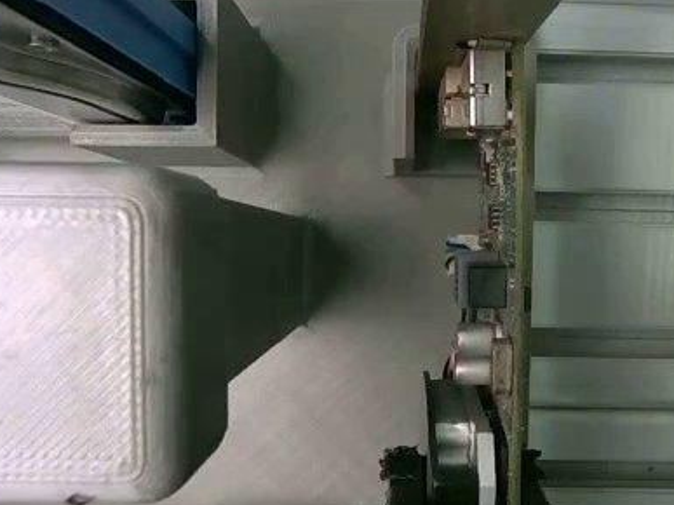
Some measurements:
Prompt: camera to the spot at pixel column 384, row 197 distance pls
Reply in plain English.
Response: Roughly 19.5cm.

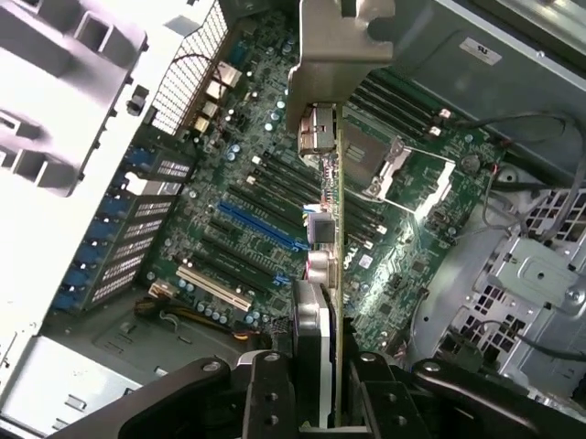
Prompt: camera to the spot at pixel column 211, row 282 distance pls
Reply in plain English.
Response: Roughly 38.3cm.

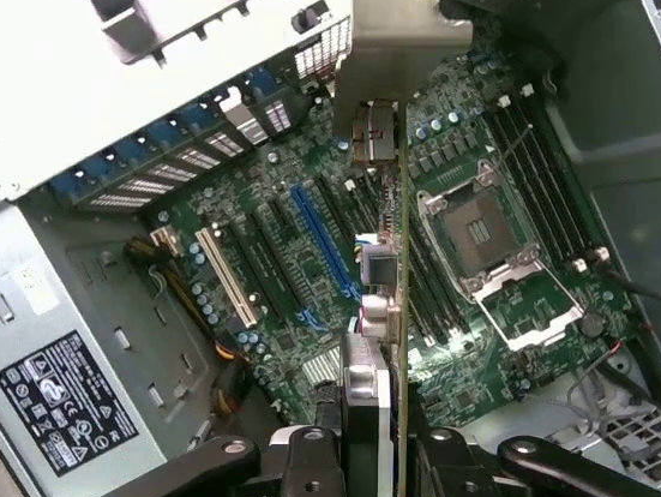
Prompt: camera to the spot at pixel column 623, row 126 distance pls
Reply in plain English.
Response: Roughly 30.1cm.

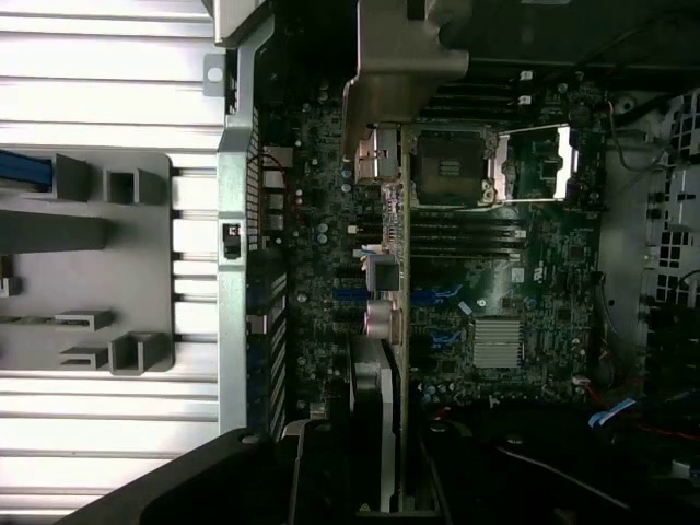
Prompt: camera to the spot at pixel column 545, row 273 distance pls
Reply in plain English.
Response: Roughly 39.6cm.

